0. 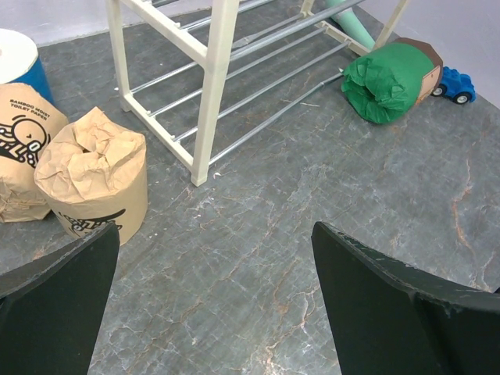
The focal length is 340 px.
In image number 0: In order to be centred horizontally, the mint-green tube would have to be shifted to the left.
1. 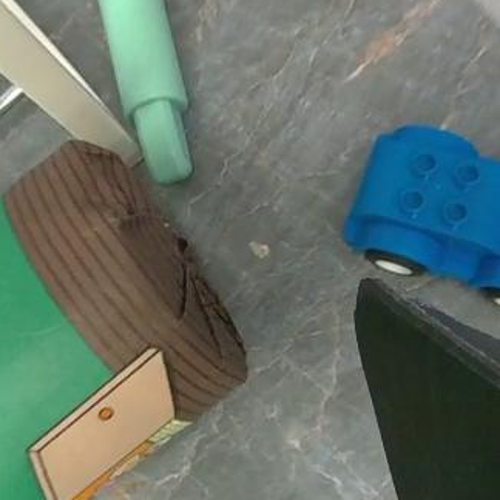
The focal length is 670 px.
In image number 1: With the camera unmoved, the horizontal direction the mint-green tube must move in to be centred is right.
